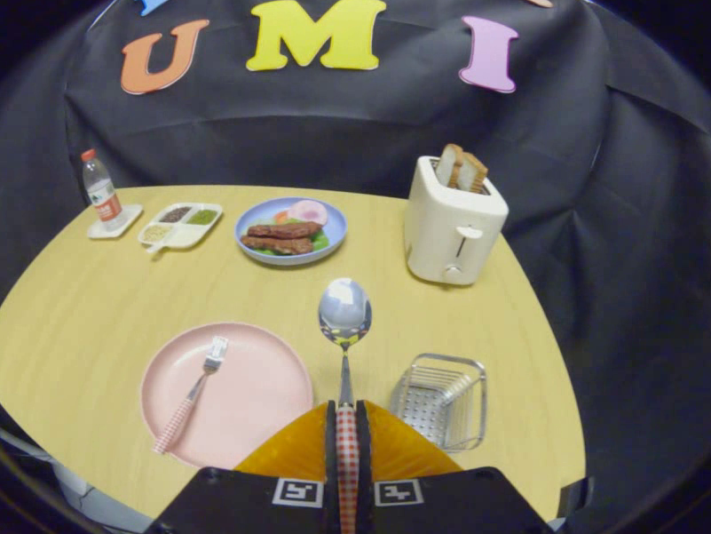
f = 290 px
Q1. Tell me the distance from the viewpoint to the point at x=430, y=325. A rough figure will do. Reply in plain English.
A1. The distance between the lens and the point at x=430, y=325 is 39 cm.

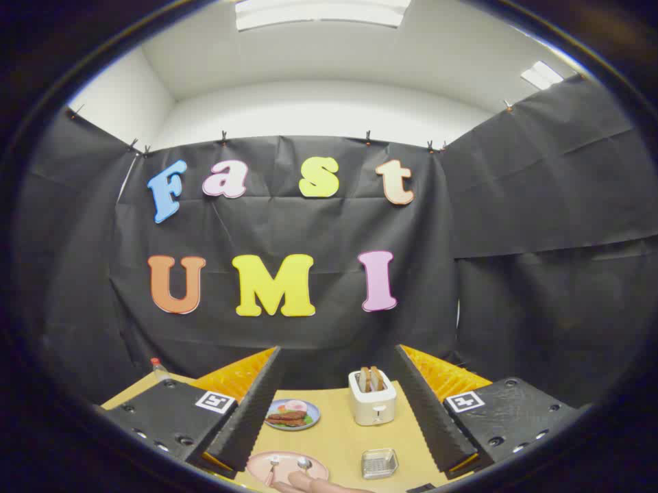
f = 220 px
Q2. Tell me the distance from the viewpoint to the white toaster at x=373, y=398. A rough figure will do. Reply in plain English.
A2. The distance between the lens and the white toaster at x=373, y=398 is 46 cm.

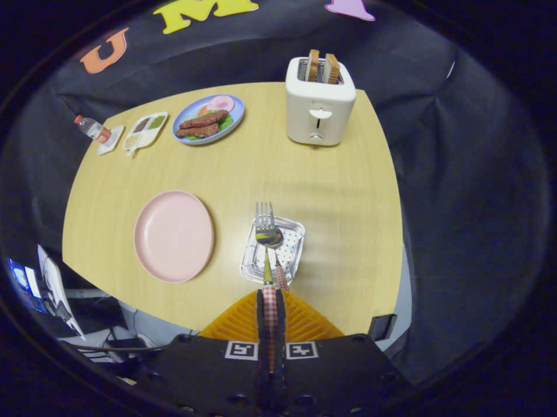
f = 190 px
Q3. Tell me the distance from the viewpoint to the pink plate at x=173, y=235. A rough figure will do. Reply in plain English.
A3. The distance between the lens and the pink plate at x=173, y=235 is 34 cm.

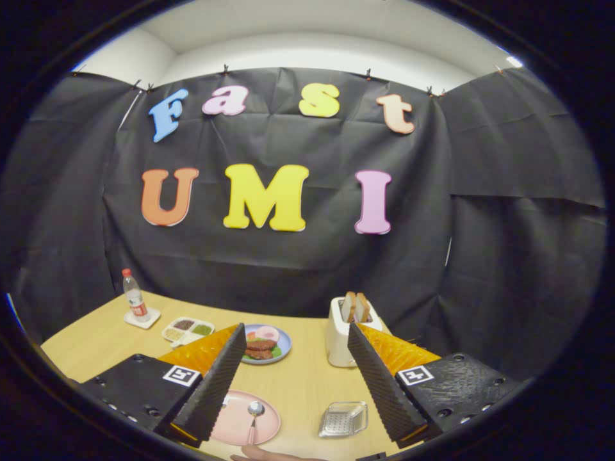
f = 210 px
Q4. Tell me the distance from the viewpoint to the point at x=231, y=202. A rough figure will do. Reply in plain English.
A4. The distance between the lens and the point at x=231, y=202 is 80 cm.

